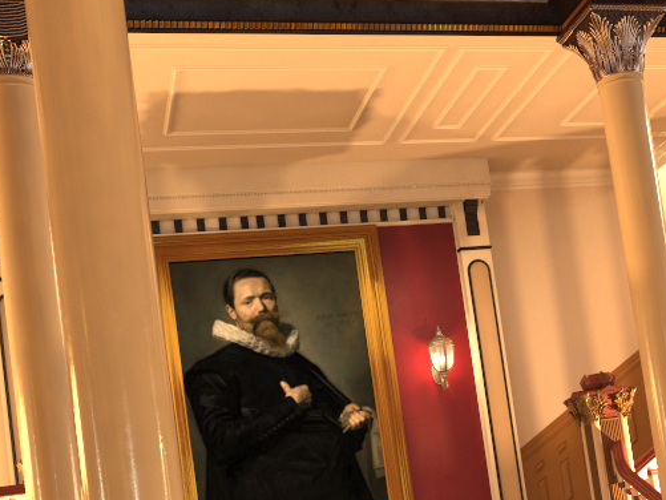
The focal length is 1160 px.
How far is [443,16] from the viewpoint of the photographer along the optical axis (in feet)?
29.8

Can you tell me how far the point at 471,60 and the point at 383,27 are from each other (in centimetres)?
191

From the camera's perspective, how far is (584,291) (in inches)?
547

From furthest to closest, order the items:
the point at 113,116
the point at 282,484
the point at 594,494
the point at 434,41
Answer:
1. the point at 282,484
2. the point at 434,41
3. the point at 594,494
4. the point at 113,116

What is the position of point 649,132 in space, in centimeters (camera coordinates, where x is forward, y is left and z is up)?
(873, -237, 91)

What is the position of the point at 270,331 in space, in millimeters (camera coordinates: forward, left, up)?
(12797, 646, -888)

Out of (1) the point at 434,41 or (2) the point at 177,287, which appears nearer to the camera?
(1) the point at 434,41

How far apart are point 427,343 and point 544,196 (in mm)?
2613

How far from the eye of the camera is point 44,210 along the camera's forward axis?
7745 mm

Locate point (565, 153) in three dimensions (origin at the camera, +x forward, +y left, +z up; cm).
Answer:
(1358, -269, 115)

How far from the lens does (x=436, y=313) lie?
1322 cm

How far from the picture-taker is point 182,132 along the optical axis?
38.4 feet

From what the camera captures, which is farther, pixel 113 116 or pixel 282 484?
pixel 282 484

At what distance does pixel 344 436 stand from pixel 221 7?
5421 mm

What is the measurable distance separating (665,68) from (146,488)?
27.6 ft

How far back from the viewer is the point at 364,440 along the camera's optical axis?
498 inches

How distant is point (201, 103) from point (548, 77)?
10.5 ft

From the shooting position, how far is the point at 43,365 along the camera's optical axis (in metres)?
7.45

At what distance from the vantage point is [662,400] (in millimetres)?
8195

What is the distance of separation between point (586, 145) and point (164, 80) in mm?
5141

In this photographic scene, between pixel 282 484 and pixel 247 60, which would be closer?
pixel 247 60

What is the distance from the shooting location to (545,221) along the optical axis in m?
14.0

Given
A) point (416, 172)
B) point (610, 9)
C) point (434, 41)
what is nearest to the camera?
point (610, 9)
